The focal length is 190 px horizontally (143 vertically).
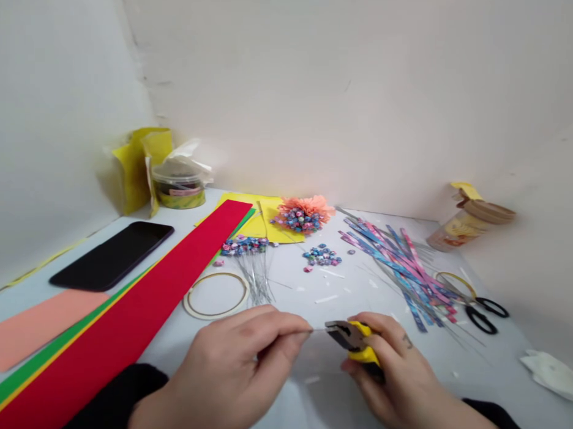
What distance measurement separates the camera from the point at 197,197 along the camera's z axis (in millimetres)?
465

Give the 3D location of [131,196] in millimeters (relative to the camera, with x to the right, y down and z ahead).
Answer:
(-287, -44, 389)

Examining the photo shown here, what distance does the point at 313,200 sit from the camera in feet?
1.600

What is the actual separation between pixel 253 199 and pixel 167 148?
0.229 meters

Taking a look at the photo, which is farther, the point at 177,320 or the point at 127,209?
the point at 127,209

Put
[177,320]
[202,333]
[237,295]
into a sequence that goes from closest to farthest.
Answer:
[202,333] → [177,320] → [237,295]

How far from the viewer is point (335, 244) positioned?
42.7 cm

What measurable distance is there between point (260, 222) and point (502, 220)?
51.1cm

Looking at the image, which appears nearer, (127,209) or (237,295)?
(237,295)

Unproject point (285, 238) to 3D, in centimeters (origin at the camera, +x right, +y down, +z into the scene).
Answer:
(0.0, 6.9, 41.8)

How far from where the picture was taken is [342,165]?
1.905 ft

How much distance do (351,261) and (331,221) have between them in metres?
0.159

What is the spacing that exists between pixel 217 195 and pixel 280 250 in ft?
0.915

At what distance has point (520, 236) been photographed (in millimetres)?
383

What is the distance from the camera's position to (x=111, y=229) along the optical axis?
383 millimetres

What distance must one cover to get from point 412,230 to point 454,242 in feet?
0.359

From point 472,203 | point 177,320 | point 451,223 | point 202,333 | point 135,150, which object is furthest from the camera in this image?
point 451,223

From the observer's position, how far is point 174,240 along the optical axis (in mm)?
380

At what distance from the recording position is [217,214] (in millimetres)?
440

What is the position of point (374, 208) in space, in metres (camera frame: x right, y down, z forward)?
(0.278, -0.024, 0.583)

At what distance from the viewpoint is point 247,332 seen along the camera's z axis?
0.129m

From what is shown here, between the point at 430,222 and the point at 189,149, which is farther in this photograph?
the point at 430,222

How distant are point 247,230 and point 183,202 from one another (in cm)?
16.9
